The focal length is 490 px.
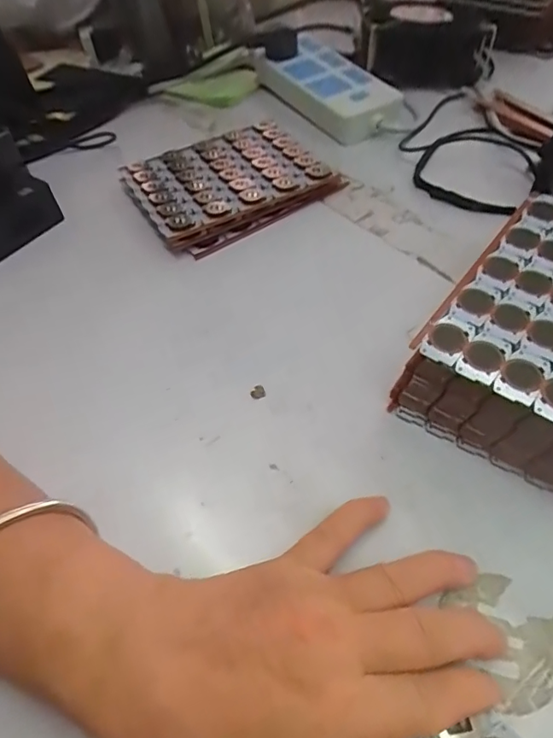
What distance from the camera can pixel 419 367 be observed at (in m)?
0.251

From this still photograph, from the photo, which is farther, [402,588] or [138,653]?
[402,588]

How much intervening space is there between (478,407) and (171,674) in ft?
0.578

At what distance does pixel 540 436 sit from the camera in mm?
231

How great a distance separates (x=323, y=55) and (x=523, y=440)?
1.420 ft

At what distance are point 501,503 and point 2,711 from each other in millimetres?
243

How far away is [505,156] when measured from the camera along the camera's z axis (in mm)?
418

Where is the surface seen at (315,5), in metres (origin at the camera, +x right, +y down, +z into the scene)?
(0.056, -0.521, 0.711)

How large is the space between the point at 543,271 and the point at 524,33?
416mm

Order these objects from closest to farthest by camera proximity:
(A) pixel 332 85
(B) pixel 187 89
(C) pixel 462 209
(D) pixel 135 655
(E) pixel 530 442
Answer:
(D) pixel 135 655 → (E) pixel 530 442 → (C) pixel 462 209 → (A) pixel 332 85 → (B) pixel 187 89

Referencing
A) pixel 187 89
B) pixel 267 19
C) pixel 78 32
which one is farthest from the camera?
pixel 267 19

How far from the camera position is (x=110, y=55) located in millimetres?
548

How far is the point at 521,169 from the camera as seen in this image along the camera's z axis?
422 mm

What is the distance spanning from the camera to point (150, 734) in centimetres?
15.4

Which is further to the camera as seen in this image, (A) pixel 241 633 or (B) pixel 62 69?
(B) pixel 62 69

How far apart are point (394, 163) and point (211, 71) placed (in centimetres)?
23.2

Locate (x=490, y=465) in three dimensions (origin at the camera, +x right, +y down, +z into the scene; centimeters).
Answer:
(11.2, 5.1, 26.0)

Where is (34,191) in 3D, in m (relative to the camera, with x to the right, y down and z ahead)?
(-0.182, -0.133, 0.373)

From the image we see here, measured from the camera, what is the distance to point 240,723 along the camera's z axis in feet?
0.517

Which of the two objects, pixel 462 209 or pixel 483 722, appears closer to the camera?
pixel 483 722

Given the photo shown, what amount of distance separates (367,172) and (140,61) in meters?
0.351

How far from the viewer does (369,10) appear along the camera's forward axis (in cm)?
51.2

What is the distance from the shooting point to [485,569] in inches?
9.06
